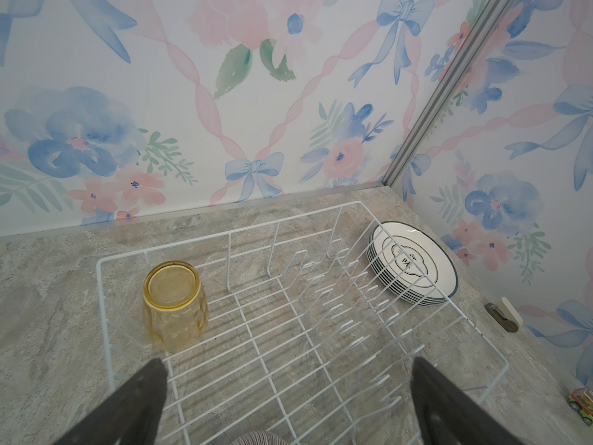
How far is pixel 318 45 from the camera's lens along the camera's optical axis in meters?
0.459

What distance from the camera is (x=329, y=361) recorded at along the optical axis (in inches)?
14.39

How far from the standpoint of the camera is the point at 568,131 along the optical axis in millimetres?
527

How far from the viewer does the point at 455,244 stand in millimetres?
741

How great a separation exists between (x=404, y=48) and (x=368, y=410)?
2.150ft

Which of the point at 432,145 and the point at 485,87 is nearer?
the point at 485,87

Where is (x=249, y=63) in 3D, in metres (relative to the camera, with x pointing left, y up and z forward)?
(0.079, 0.247, 0.420)

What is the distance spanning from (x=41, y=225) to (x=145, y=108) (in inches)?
10.27

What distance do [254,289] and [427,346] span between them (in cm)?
34.0

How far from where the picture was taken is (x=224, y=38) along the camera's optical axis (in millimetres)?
377

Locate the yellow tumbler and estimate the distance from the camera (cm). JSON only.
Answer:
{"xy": [175, 304], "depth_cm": 27.5}

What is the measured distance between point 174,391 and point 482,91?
85.8 centimetres

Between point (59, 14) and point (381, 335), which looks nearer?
point (59, 14)

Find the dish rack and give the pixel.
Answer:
(227,233)

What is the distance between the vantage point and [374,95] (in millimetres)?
607

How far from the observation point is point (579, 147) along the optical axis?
51.8 centimetres

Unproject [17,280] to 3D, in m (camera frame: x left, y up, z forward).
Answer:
(0.400, -0.077, 0.341)

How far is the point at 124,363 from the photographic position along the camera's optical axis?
12.44 inches

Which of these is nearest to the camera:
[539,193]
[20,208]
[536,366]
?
[20,208]
